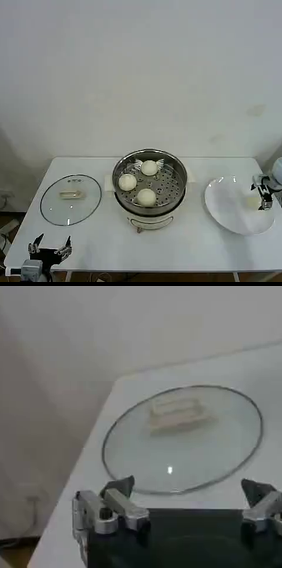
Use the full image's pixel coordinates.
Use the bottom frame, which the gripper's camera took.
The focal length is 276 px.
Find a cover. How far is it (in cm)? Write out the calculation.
Position in the image: (183, 438)
Edge pixels: (104, 465), (259, 413)
Apparent size = √((259 - 104)² + (465 - 413)²) = 163 px
True size ≈ 27.7 cm
Depth = focal length · true size / apparent size = 276 · 27.7 / 163 = 46.9 cm
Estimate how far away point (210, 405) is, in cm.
52.7
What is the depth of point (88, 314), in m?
0.676
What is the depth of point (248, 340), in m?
0.674
